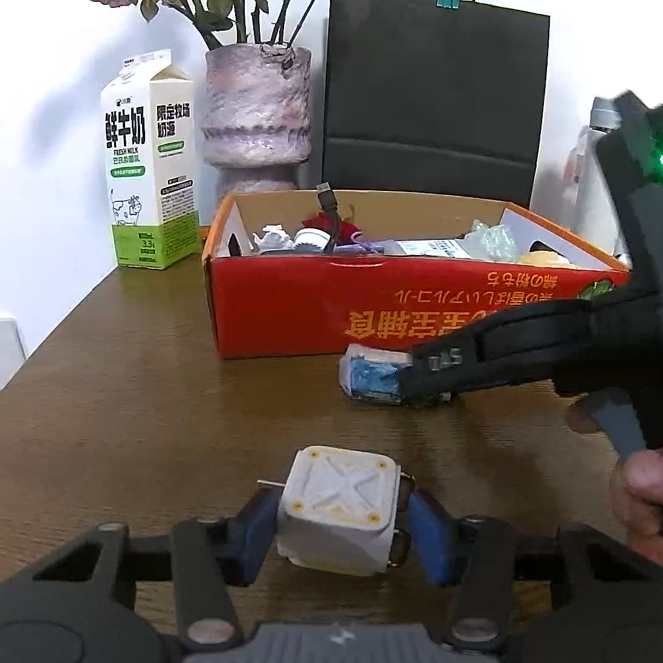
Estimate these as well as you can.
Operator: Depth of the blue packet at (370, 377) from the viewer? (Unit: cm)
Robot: 24.7 cm
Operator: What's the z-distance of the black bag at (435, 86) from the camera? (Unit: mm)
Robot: 410 mm
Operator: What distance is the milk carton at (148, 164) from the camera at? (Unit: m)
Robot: 0.358 m
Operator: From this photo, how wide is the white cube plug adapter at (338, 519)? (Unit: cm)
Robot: 3.6 cm
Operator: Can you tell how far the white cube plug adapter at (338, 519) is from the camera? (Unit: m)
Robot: 0.131 m
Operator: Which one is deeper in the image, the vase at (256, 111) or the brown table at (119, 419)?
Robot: The vase
